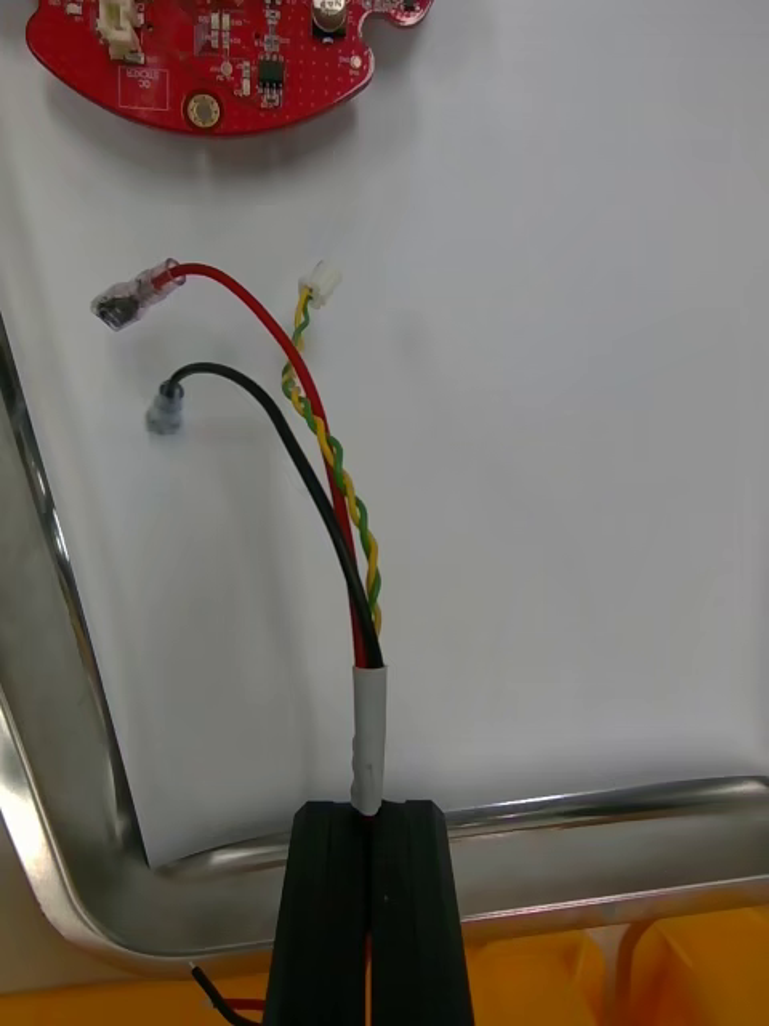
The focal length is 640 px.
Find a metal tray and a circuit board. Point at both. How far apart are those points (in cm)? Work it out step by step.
Metal tray: pixel (64, 799), depth ≈ 16.4 cm
Circuit board: pixel (172, 66), depth ≈ 11.9 cm
Offset in the image plane ≈ 16.6 cm
Depth offset = 16.4 − 11.9 = 4.5 cm
Distance = √(offset in the image plane² + depth offset²) = √(16.6² + 4.5²) = 17.2 cm
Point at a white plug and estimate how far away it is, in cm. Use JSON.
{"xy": [321, 282], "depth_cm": 14.7}
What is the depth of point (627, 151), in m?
0.142
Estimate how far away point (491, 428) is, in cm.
16.1
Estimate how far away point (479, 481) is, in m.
0.165
